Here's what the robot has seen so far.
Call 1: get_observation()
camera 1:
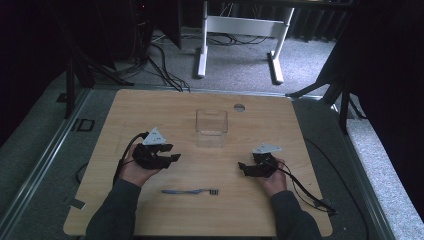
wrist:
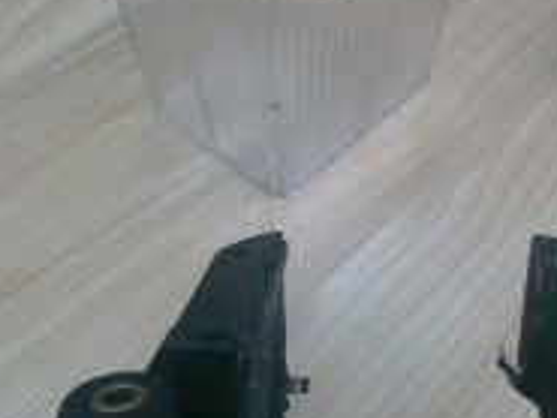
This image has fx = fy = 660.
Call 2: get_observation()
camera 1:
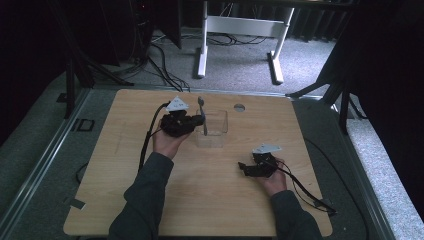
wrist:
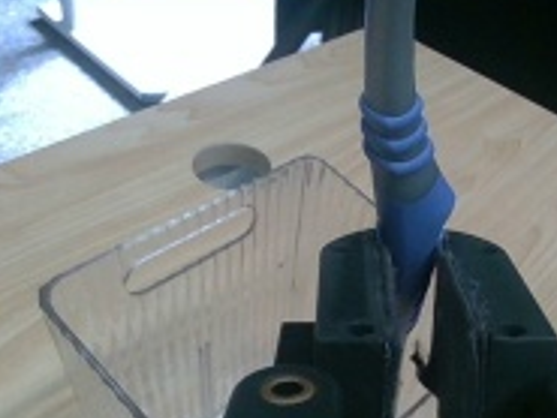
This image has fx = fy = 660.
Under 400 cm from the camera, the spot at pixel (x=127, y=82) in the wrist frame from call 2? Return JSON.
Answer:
{"result": true}
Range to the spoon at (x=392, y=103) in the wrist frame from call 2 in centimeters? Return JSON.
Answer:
{"result_cm": 9.1}
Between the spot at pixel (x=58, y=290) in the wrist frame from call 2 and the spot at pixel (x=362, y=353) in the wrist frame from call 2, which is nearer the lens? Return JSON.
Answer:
{"result": "spot at pixel (x=362, y=353) in the wrist frame from call 2"}
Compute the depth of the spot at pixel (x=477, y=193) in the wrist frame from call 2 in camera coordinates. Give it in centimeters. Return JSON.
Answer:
{"result_cm": 42.7}
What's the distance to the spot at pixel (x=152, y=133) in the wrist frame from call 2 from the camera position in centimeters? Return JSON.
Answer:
{"result_cm": 44.9}
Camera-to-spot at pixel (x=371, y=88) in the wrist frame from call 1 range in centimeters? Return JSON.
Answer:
{"result_cm": 26.1}
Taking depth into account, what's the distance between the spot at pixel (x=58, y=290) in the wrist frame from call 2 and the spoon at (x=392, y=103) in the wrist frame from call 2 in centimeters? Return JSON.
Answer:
{"result_cm": 13.1}
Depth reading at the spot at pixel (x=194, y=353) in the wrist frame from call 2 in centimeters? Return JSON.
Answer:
{"result_cm": 25.2}
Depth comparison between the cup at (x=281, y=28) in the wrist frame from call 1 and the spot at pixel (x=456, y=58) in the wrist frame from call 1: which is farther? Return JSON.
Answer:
{"result": "spot at pixel (x=456, y=58) in the wrist frame from call 1"}
